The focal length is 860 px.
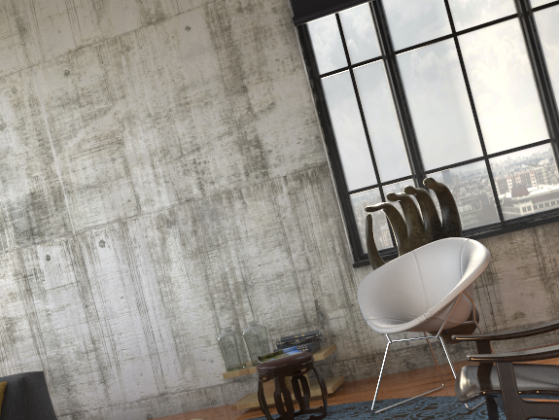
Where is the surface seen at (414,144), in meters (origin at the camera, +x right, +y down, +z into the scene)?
(1.12, -0.55, 7.29)

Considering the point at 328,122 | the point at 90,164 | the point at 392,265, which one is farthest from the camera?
the point at 90,164

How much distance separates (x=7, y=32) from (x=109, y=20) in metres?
1.10

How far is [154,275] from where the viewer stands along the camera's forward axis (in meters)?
7.87

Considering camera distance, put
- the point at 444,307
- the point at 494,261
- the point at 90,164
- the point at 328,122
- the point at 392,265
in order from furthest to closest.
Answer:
the point at 90,164 → the point at 328,122 → the point at 494,261 → the point at 392,265 → the point at 444,307

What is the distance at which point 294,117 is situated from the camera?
7.48m

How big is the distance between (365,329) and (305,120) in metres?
1.85

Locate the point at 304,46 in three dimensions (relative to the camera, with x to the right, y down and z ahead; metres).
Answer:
(0.21, -1.41, 7.51)

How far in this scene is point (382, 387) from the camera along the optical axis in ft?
22.1

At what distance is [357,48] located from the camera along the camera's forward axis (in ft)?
24.4

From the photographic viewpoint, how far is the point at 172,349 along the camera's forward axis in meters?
7.83

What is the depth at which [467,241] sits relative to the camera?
581 centimetres

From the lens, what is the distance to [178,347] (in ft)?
25.6

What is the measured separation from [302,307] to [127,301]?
66.0 inches

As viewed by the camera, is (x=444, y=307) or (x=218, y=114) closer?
(x=444, y=307)

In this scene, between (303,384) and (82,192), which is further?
(82,192)

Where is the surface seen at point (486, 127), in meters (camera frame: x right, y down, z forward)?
(1.68, -0.67, 7.14)

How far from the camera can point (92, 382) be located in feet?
26.4

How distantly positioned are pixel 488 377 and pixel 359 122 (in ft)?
11.6

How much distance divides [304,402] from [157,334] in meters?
2.00

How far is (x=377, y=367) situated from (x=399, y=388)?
0.77 m

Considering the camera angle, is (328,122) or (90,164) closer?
(328,122)

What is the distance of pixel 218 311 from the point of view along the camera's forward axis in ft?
25.3
